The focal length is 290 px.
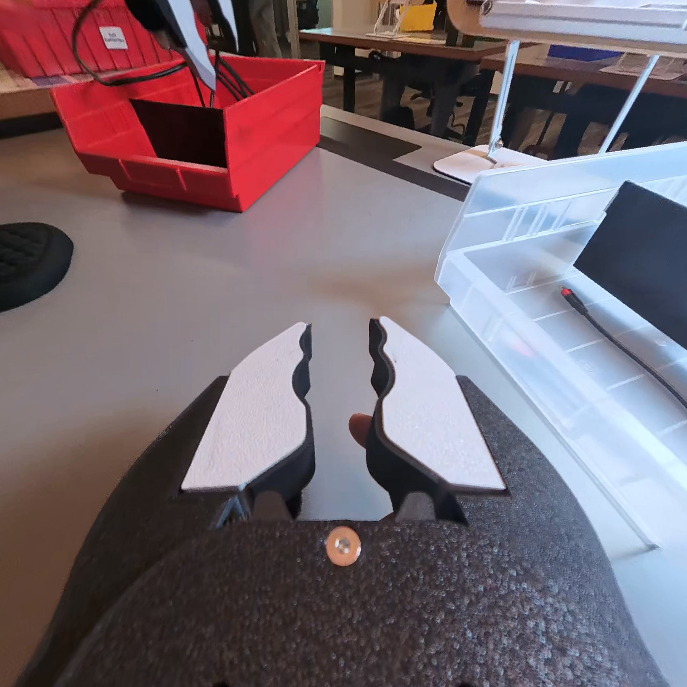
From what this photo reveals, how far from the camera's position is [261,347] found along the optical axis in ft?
0.353

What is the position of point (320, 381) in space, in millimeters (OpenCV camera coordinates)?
(-16, 27, 202)

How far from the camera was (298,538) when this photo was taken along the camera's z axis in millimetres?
50

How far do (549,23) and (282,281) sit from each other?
1.252 feet

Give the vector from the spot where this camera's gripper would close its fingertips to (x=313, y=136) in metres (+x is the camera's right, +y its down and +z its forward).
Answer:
(-0.049, -0.330, 0.328)

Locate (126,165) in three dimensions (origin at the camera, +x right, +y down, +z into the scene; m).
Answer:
(-0.245, -0.201, 0.326)

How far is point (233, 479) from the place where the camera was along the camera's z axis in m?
0.064

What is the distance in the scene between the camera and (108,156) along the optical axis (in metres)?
0.323

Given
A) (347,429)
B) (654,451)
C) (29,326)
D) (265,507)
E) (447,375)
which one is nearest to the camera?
(265,507)

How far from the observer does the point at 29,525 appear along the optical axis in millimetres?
146

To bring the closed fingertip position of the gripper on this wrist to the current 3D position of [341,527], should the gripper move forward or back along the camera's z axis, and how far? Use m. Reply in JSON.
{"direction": "back", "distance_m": 0.092}

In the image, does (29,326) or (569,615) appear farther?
(29,326)

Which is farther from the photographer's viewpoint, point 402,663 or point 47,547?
point 47,547

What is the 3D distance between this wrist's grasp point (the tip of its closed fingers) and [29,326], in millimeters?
266

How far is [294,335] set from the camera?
11.5 cm

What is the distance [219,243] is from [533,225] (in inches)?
11.53

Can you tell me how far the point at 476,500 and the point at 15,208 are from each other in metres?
0.552

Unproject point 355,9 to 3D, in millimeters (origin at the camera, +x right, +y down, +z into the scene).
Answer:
(166, -4491, 3872)

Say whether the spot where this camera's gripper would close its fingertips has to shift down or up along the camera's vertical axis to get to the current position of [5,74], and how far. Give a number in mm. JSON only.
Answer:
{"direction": "up", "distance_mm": 535}

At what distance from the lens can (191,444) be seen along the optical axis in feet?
0.234

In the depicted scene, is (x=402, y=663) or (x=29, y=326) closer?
(x=402, y=663)

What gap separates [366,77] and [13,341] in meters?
5.721

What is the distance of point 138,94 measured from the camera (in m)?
0.382

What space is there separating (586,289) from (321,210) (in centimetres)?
29.1

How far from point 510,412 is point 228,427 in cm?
18.1

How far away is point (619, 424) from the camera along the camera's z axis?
0.130 metres

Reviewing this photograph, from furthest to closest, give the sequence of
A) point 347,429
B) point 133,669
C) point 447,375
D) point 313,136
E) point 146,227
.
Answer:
point 313,136
point 146,227
point 347,429
point 447,375
point 133,669
